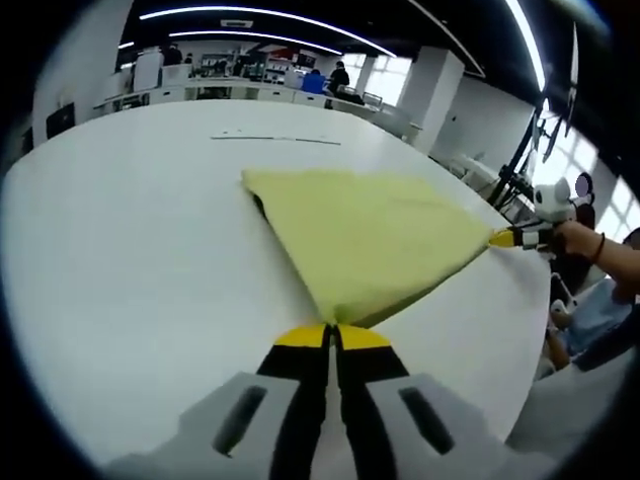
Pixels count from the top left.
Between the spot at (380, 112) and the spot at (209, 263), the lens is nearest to the spot at (209, 263).
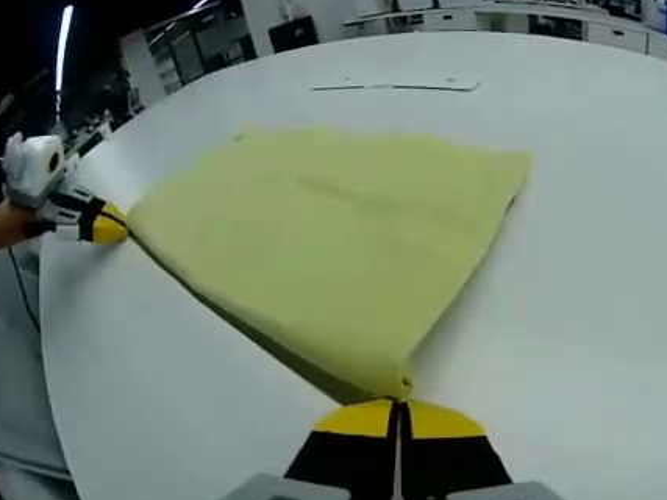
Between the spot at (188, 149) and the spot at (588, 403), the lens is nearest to the spot at (588, 403).
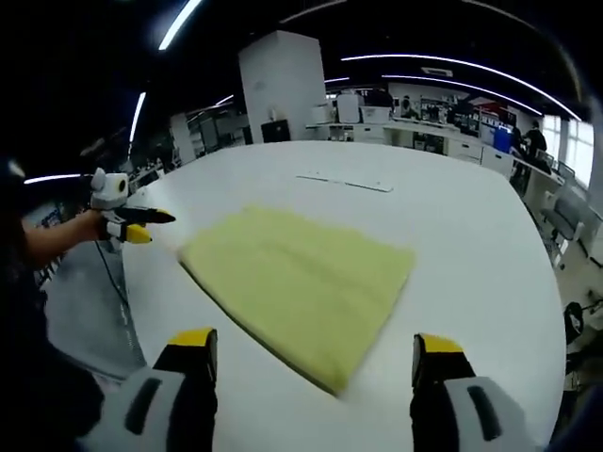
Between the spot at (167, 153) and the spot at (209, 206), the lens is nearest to the spot at (209, 206).
